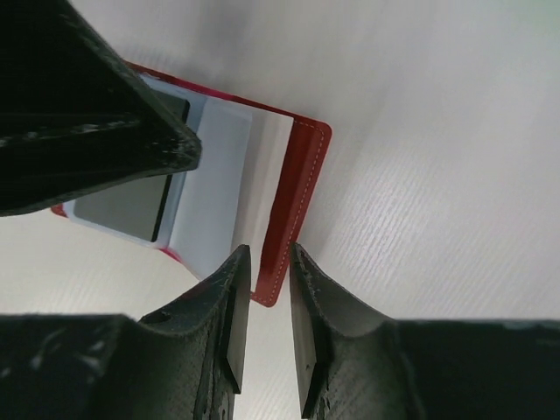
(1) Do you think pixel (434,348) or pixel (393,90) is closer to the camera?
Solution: pixel (434,348)
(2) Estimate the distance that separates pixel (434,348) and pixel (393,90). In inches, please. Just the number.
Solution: 7.3
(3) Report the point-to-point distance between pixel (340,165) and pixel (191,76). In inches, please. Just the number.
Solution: 4.0
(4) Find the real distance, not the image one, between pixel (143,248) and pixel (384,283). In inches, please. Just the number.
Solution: 6.1
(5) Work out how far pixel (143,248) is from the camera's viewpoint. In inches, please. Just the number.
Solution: 8.7
